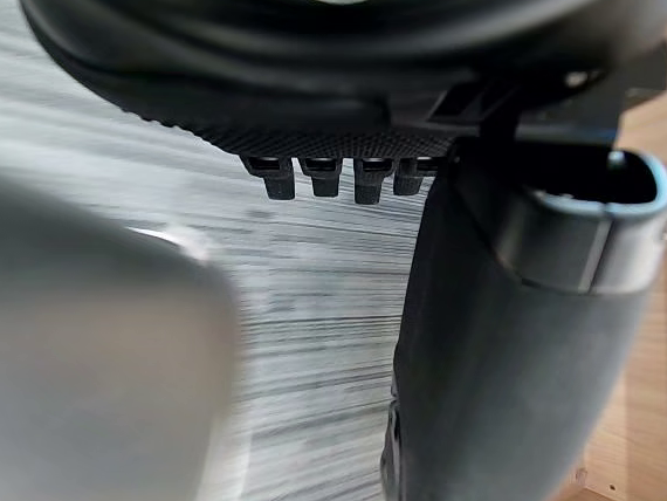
**Question:** Check whether the distance from the camera to the spot at pixel (x=284, y=136) exceeds 3 inches. Reply YES or NO.
**Answer:** NO

**Question:** Along the optical axis, what's the offset from the spot at pixel (x=434, y=166) to the spot at pixel (x=323, y=214) (inches)? Number only.
**Answer:** 25

**Question:** what depth is the spot at pixel (x=338, y=484) at
Use inches. Number only.
**Answer:** 27

**Question:** Find the distance between the spot at pixel (x=240, y=61) and the camera. Use inches. Number only.
**Answer:** 2

**Question:** Estimate the real-world distance between the spot at pixel (x=109, y=22) and the spot at pixel (x=252, y=256). Use inches. Number only.
**Answer:** 24

**Question:** From where the camera sits, does the spot at pixel (x=252, y=256) lie nearer than the spot at pixel (x=109, y=22)? Reply YES or NO.
**Answer:** NO

